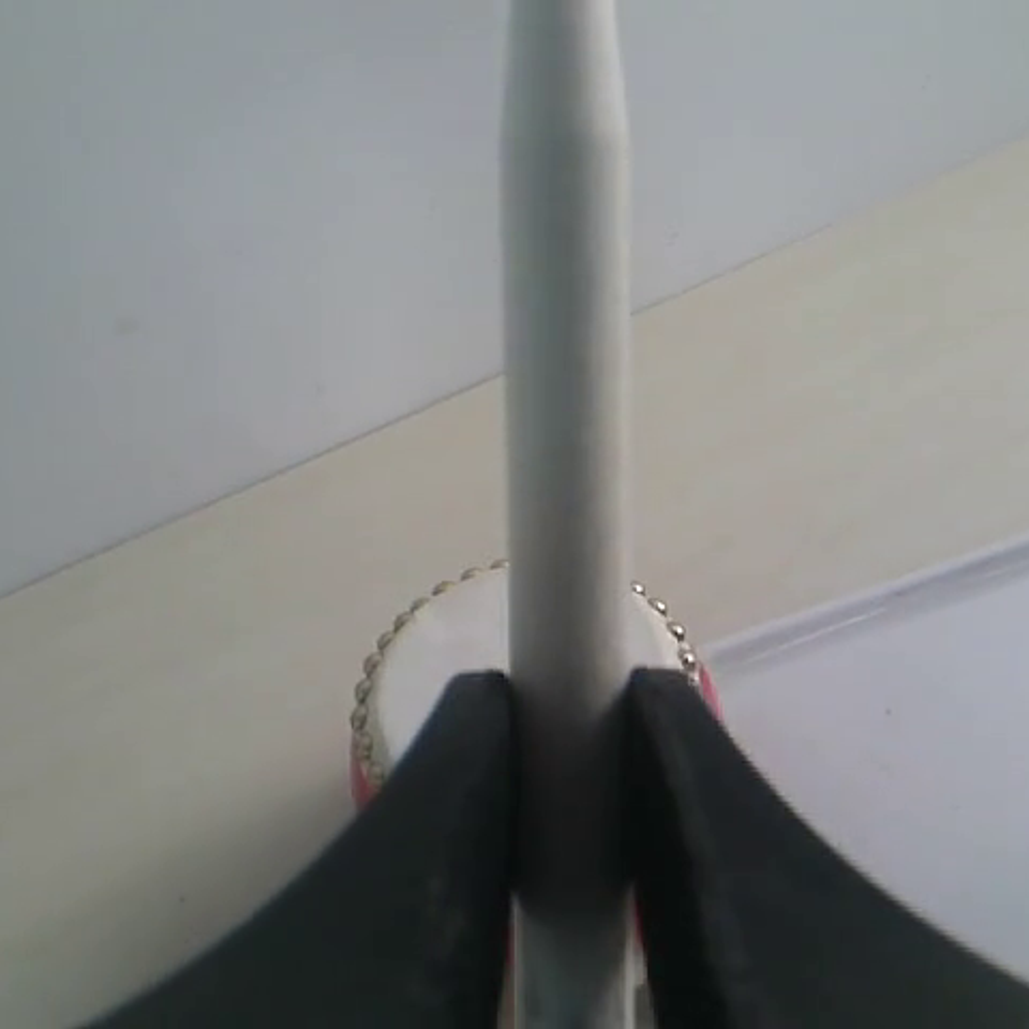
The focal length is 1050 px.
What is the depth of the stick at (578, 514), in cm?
10.9
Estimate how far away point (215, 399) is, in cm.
57.9
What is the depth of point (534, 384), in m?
0.105
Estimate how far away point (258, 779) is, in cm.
47.1
